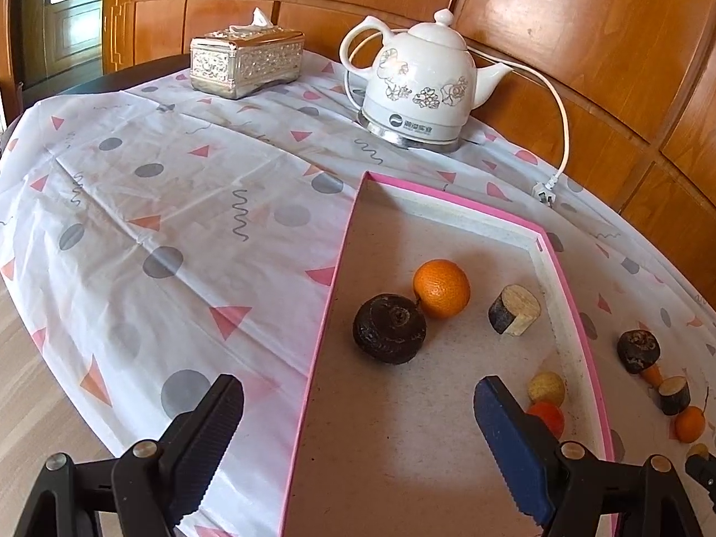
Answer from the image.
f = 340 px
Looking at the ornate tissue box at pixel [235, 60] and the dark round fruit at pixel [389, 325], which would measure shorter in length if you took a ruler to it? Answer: dark round fruit
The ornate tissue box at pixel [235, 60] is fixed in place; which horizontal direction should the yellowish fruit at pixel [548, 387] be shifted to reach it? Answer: left
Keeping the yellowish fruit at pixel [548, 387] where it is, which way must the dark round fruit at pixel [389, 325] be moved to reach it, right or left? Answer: right
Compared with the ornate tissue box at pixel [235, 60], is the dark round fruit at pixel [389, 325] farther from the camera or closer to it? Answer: closer
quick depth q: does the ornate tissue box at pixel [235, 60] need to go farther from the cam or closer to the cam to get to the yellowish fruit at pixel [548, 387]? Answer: closer
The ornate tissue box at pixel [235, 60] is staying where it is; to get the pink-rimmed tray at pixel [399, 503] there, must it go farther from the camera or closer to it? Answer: farther
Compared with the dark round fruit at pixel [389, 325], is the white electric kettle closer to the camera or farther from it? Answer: farther
